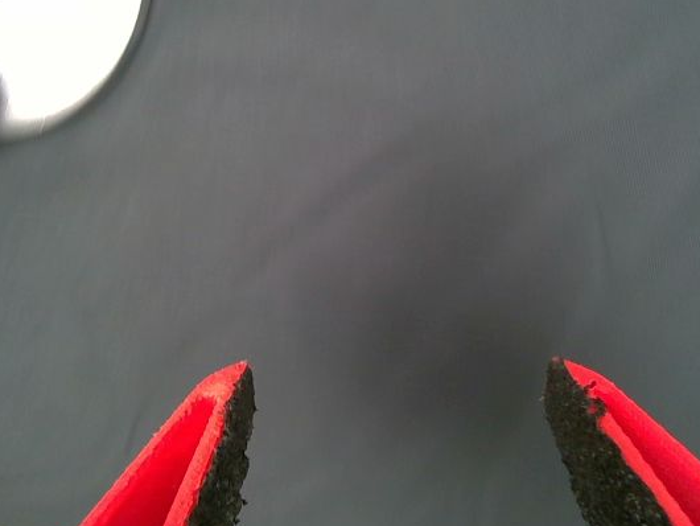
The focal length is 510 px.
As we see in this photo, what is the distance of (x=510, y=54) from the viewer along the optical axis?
18.9cm

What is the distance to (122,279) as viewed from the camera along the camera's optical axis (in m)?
0.213

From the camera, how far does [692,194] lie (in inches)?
8.02

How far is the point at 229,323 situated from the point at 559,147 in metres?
0.153

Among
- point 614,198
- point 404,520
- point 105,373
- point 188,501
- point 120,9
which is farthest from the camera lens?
point 404,520

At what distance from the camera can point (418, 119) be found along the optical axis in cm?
19.6

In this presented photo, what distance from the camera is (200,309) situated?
217 millimetres

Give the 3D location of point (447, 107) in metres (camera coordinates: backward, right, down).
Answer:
(-0.195, 0.037, -0.060)

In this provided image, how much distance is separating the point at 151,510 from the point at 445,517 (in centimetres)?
21.6

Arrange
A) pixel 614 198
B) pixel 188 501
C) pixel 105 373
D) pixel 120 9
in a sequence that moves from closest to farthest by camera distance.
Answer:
pixel 188 501 < pixel 120 9 < pixel 614 198 < pixel 105 373

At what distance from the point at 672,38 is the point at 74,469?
313 millimetres

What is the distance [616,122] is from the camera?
0.643 feet

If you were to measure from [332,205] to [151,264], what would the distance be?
0.260ft

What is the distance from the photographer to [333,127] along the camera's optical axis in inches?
7.73

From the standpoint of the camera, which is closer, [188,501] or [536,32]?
[188,501]

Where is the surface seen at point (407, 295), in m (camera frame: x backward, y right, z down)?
(-0.215, 0.024, 0.014)

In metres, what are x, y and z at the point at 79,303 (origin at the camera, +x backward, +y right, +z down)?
(-0.216, -0.115, 0.017)

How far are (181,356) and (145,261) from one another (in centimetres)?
4.4

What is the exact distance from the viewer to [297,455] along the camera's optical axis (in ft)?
0.777

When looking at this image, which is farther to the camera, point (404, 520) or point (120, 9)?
point (404, 520)

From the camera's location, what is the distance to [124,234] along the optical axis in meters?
0.208

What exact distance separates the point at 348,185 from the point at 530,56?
0.277 ft

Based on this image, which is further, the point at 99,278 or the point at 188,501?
the point at 99,278
